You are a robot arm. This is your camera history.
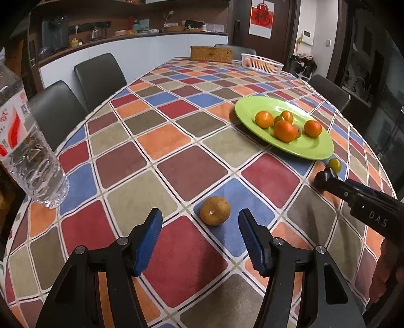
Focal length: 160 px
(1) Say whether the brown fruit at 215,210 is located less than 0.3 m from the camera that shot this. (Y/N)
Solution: Y.
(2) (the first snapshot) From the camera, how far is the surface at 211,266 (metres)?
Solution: Approx. 0.115 m.
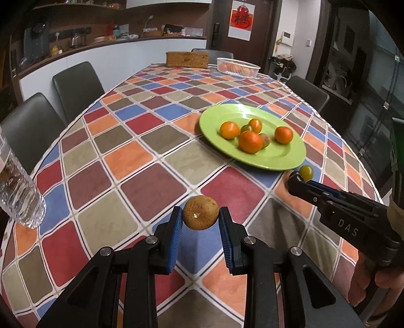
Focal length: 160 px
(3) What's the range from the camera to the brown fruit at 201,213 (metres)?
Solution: Approx. 0.107 m.
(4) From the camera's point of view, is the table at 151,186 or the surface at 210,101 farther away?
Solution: The surface at 210,101.
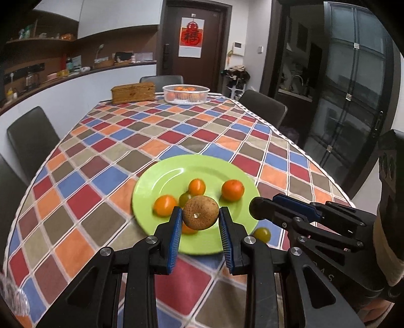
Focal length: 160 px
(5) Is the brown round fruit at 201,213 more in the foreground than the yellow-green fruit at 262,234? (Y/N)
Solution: Y.
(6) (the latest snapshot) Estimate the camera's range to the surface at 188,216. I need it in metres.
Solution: Approx. 0.106 m.
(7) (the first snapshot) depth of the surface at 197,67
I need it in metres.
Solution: Approx. 0.642 m.
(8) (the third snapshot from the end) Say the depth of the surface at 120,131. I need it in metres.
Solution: Approx. 0.250 m.
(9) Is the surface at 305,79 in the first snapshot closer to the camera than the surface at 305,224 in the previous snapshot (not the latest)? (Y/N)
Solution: N.
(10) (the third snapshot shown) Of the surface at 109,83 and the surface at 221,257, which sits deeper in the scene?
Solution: The surface at 109,83.
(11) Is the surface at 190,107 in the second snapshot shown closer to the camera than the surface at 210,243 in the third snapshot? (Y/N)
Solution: N.
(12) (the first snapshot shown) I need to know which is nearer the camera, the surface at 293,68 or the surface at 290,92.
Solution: The surface at 290,92.
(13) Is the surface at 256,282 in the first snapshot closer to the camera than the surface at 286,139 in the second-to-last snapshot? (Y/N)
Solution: Y.
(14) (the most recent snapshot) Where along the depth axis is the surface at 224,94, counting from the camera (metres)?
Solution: Approx. 2.156 m.
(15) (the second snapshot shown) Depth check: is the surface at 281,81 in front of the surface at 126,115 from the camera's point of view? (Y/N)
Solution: N.
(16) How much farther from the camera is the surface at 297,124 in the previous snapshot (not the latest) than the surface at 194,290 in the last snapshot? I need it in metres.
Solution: 0.242 m.
